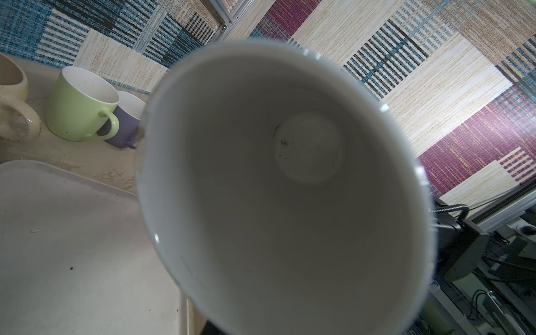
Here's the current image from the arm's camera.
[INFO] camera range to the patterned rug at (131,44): 55 centimeters
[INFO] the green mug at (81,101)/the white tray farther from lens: the green mug
